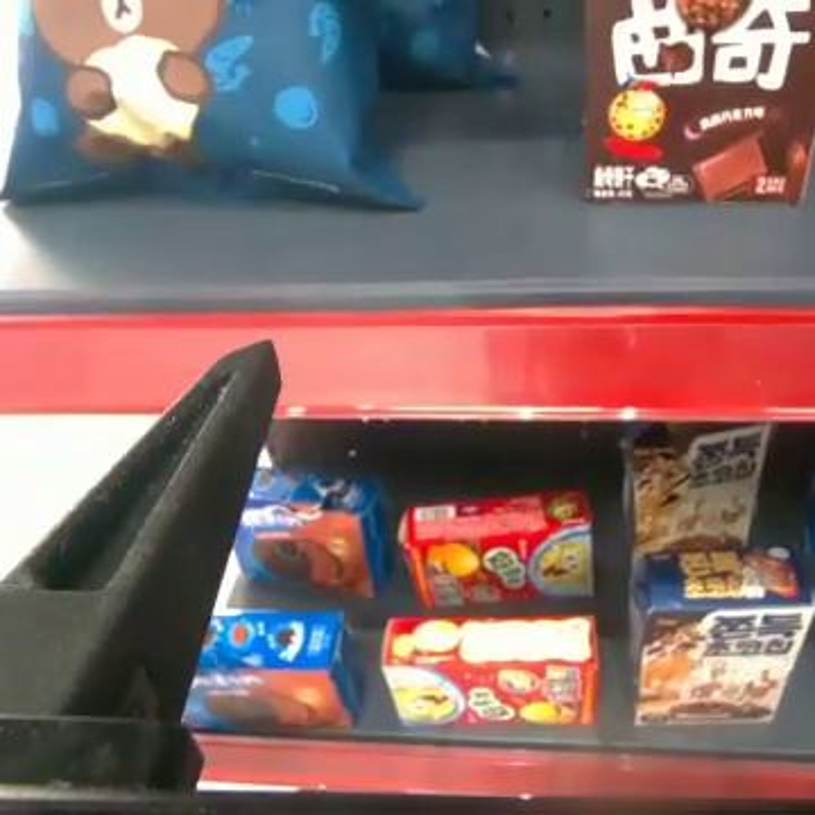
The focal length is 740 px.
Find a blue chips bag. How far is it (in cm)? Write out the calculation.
Pixel: (198, 98)
Edges: (20, 97), (371, 103)
Apparent span = √((371 - 20)² + (103 - 97)²) = 351 px
Real span ≈ 15.1 cm
Distance = focal length · real span / apparent span = 740 · 15.1 / 351 = 31.8 cm
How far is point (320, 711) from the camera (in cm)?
56.0
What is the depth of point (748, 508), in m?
0.64
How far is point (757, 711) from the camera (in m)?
0.56
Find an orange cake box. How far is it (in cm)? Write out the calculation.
Pixel: (478, 671)
Edges: (386, 672), (596, 669)
Apparent span = √((596 - 386)² + (672 - 669)²) = 210 px
Real span ≈ 15.1 cm
Distance = focal length · real span / apparent span = 740 · 15.1 / 210 = 53.2 cm
